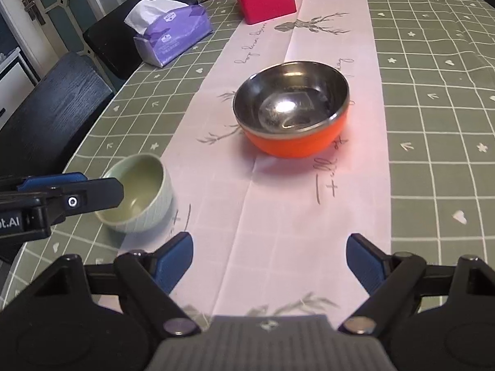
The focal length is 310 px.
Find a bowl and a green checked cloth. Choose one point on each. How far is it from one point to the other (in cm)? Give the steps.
Bowl: at (290, 109), depth ≈ 35.8 cm
Green checked cloth: at (488, 177), depth ≈ 28.2 cm
Difference in the image plane ≈ 23.6 cm
Depth difference = 35.8 - 28.2 = 7.6 cm
Distance = √(difference in the image plane² + depth difference²) = √(23.6² + 7.6²) = 24.8 cm
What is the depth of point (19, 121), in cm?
42.3
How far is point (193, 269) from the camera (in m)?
0.30
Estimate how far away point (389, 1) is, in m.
0.60
